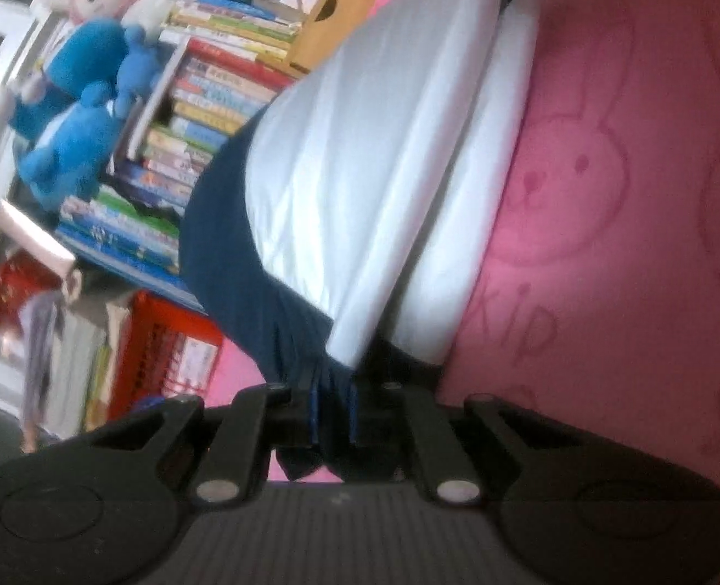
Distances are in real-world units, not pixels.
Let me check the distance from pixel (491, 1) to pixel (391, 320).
I get 11.3 centimetres.
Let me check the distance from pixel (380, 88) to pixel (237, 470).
I get 14.0 centimetres.
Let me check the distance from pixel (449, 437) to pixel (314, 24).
I get 59.0 centimetres.
